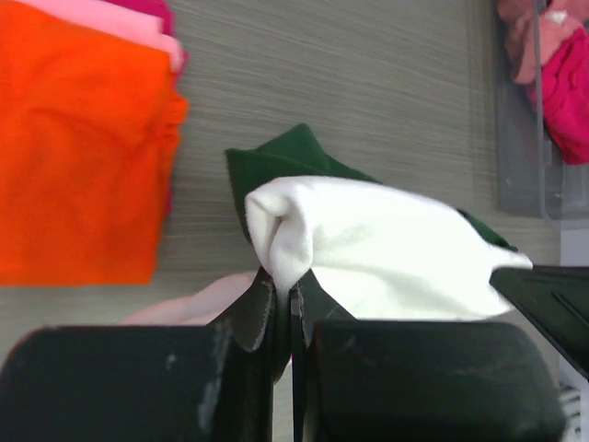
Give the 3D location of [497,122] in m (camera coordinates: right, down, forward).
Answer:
(0.329, -0.163, 0.584)

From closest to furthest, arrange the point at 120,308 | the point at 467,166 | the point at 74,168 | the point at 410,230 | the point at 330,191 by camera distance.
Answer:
the point at 330,191
the point at 410,230
the point at 74,168
the point at 120,308
the point at 467,166

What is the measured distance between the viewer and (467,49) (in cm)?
55.3

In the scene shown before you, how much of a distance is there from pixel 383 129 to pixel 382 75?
7.2 centimetres

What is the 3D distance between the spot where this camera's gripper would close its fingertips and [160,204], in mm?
191

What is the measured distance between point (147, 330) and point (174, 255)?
0.332 metres

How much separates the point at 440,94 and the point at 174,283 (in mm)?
445

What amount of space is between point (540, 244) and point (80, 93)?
2.354ft

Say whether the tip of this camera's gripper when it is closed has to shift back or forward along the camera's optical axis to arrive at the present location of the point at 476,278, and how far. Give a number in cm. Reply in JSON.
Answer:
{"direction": "forward", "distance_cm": 7.9}

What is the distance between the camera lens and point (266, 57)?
1.299ft

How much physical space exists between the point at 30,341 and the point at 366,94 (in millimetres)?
476

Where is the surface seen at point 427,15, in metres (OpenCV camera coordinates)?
(0.190, -0.298, 0.513)

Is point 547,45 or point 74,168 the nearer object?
point 74,168

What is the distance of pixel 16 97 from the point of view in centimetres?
24.6

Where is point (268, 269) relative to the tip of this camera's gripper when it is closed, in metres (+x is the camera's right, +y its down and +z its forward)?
(-0.006, -0.002, -0.023)

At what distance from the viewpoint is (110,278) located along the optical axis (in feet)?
0.947

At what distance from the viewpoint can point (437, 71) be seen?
0.521 meters

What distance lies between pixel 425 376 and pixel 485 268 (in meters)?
0.233

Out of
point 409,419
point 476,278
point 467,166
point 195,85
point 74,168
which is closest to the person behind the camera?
point 409,419

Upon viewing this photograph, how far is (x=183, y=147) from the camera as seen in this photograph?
0.354 metres

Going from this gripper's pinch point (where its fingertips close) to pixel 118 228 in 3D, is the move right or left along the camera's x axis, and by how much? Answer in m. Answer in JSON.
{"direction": "left", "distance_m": 0.135}

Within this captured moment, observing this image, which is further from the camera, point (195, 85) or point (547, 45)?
point (547, 45)

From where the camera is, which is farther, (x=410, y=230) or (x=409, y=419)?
(x=410, y=230)

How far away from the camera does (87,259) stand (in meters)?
0.273

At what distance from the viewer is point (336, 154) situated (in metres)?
0.438

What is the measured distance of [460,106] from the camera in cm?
54.4

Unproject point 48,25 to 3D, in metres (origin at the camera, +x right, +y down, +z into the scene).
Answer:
(-0.175, -0.140, 0.253)
